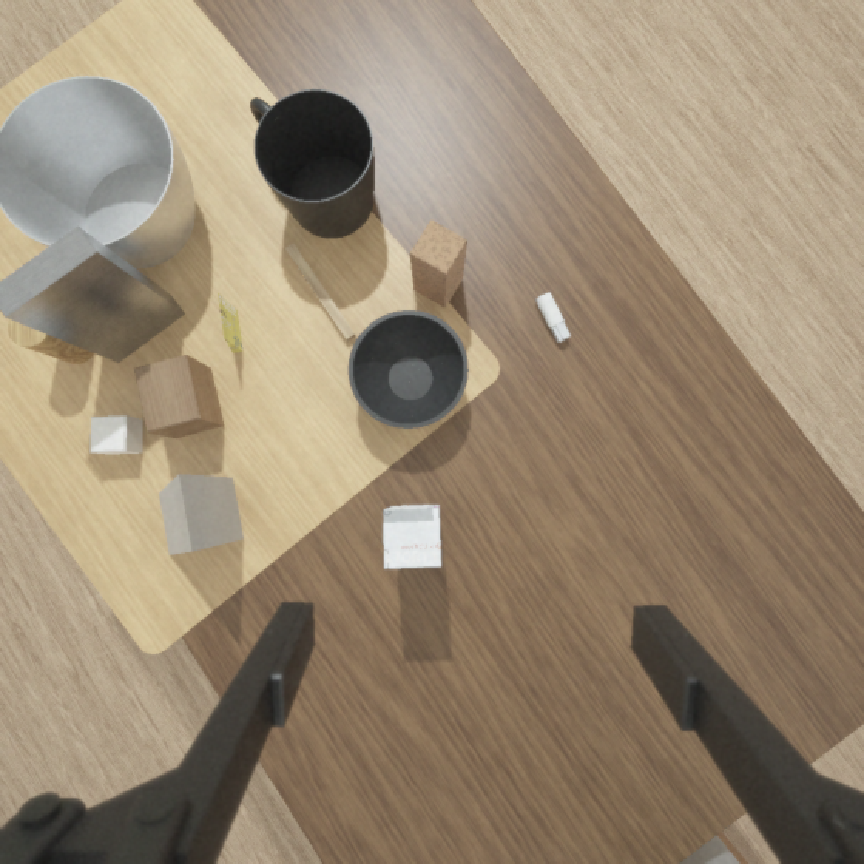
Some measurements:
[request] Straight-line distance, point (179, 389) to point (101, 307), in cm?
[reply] 8.5
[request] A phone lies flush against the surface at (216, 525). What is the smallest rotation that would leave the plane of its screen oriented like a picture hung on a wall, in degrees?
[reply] 0
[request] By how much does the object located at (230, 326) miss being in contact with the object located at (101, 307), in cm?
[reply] 3.9
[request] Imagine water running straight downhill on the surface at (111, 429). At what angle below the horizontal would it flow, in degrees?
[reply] 0
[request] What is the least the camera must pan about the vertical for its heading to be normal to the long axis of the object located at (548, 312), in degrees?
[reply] 65
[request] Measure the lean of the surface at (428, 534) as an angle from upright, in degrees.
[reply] 90
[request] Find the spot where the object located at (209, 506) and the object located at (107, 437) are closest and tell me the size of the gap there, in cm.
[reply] 4.1
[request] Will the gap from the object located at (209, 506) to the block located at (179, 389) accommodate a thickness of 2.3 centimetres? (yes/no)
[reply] yes
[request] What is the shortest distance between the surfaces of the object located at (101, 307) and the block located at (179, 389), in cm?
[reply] 4.0
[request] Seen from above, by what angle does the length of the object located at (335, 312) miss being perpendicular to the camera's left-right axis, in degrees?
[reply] 29
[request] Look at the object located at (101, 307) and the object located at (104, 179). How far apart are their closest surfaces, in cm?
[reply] 1.1
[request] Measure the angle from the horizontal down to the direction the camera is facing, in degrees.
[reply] 84
